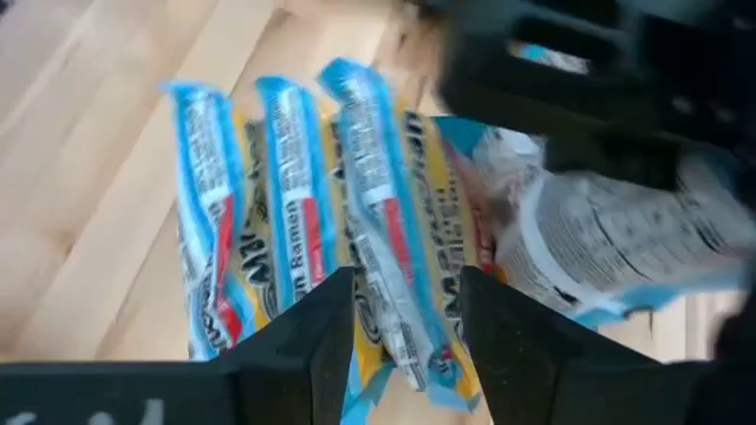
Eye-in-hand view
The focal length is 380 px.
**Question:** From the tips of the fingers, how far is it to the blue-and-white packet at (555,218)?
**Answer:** 2.6 in.

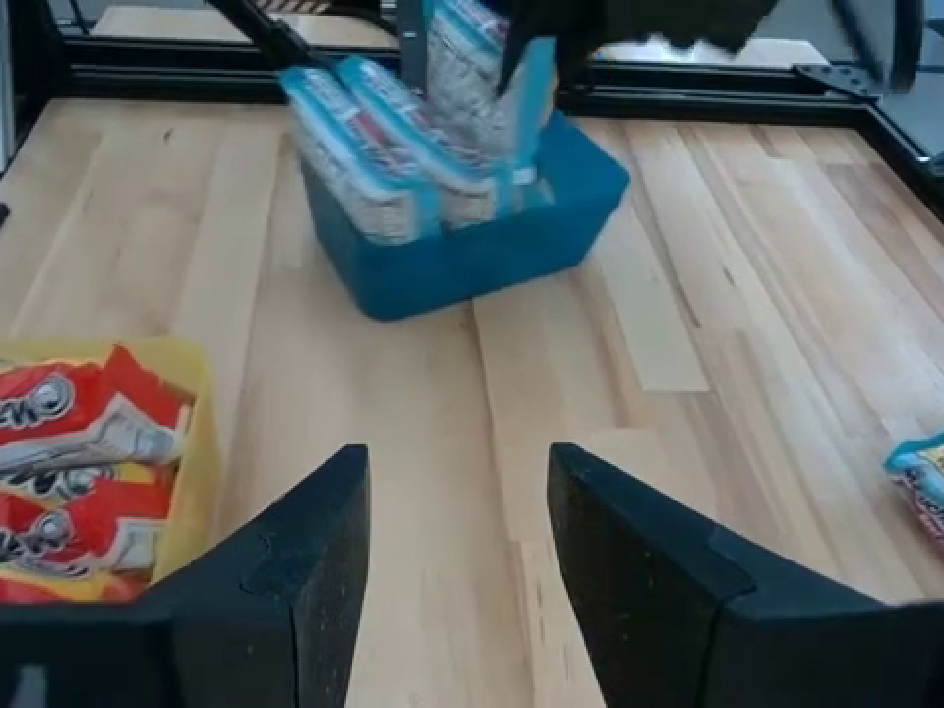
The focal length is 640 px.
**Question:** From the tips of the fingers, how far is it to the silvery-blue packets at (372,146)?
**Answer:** 10.3 in.

